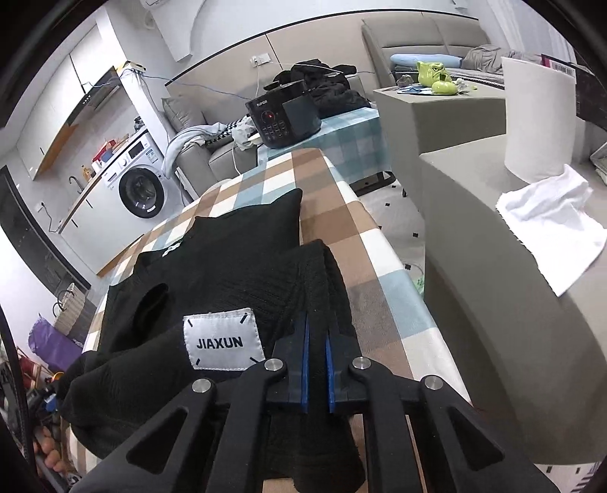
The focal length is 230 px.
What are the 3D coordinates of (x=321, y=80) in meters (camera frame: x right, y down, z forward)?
(0.062, -1.266, 1.265)

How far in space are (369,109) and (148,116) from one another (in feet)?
5.915

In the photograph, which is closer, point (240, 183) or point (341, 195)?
point (341, 195)

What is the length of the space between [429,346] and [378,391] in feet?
0.405

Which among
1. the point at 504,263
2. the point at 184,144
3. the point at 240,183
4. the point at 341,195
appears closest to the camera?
the point at 504,263

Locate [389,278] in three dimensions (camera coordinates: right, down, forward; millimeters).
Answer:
(74, 17, 215)

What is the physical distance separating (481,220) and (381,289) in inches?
4.65

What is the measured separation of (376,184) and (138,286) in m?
1.116

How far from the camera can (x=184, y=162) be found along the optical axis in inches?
57.31

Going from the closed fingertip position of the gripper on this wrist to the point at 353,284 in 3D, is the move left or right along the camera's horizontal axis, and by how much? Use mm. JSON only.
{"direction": "right", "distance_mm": 39}

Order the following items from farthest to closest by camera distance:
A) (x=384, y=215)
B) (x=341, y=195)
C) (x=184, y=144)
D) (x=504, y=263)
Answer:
(x=184, y=144) > (x=384, y=215) > (x=341, y=195) > (x=504, y=263)

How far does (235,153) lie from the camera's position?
4.979 ft

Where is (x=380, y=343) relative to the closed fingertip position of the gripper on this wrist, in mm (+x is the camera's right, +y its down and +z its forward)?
(55, 31, 48)

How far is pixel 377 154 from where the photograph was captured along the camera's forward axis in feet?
3.263

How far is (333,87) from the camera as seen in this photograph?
3.757 feet

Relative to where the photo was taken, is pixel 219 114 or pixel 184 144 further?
pixel 219 114

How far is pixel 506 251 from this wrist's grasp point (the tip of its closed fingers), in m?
0.169

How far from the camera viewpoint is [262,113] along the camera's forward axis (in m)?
0.839

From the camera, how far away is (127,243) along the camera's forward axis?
6.786 feet

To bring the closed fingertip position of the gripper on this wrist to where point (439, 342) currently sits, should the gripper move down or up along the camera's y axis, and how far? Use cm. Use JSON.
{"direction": "down", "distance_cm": 2.8}

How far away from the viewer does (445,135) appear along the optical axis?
488 mm

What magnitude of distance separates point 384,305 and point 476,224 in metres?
0.121

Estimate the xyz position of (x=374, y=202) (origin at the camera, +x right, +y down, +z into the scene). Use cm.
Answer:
(29.8, -28.3, 107.1)

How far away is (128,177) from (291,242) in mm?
2205

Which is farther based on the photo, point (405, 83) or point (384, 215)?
point (384, 215)

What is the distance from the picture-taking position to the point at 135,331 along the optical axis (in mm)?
254

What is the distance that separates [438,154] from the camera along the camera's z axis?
228mm
